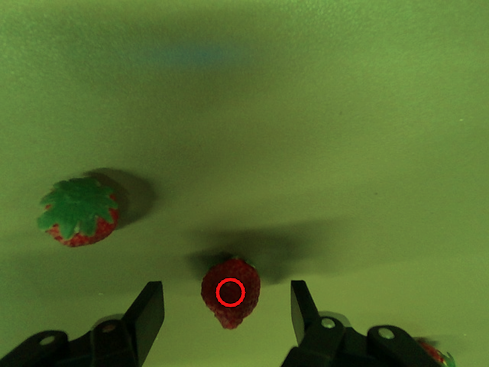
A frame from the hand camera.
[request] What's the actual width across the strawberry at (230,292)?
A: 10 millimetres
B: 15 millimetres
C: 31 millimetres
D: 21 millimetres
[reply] C
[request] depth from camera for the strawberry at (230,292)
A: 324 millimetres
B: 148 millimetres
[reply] B
